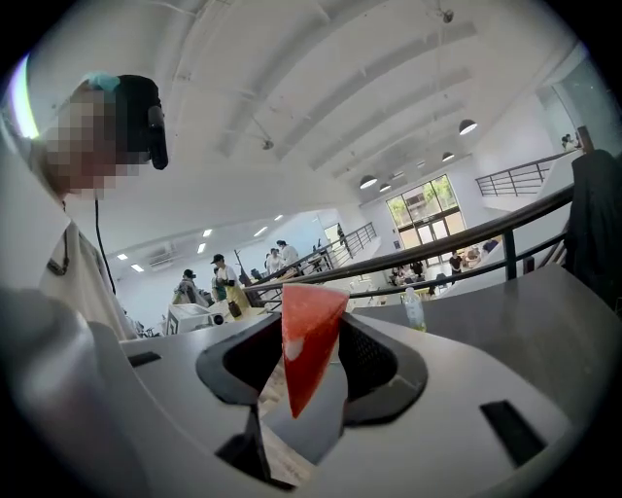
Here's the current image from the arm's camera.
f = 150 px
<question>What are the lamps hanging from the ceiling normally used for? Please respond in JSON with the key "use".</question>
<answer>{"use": "lighting the room"}</answer>
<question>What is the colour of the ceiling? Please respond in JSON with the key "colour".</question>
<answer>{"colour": "white"}</answer>
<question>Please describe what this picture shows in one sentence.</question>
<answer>A gripper holds a red, wedge-shaped piece in a bright, white-walled hall, with a person wearing a head-mounted device at the left and other people in the background beyond a railing.</answer>
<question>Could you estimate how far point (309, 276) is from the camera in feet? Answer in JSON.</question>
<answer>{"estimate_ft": 4.1}</answer>
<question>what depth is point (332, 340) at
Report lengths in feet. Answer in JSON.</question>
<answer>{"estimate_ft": 0.3}</answer>
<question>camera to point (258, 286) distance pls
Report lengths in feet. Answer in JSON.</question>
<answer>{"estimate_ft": 6.2}</answer>
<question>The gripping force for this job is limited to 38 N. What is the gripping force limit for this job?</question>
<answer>The gripping force limit is 38 N.</answer>
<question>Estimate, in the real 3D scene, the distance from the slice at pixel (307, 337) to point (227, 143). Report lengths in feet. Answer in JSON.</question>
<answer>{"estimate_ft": 11.0}</answer>
